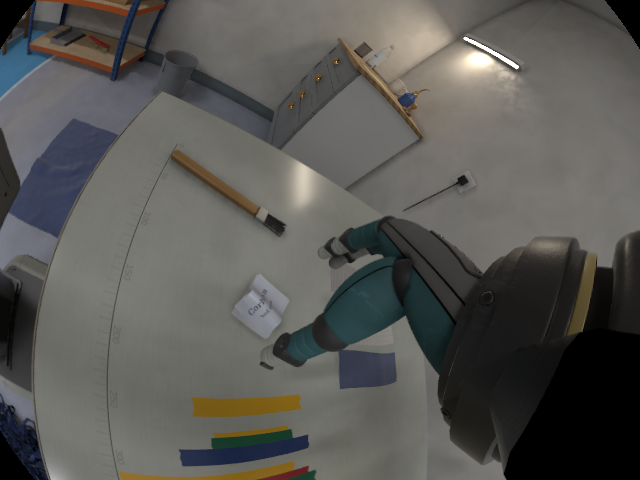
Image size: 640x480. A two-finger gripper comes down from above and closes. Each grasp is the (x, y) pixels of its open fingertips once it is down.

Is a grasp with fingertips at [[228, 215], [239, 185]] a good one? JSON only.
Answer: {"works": true}

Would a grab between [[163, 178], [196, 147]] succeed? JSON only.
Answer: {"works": false, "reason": "off_balance"}

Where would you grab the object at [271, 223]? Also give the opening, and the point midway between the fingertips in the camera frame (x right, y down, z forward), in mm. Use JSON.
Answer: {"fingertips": [[221, 205], [233, 185]], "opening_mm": 33, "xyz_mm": [-98, -48, 223]}

